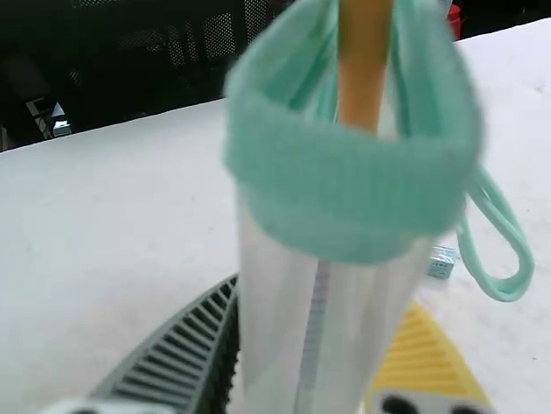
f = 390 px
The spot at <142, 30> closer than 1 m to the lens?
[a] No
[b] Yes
b
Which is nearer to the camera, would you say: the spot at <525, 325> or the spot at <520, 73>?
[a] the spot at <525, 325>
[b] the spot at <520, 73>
a
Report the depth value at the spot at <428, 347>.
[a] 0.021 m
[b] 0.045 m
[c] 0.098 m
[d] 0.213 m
c
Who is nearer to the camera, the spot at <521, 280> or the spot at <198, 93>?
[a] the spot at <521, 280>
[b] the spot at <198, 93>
a
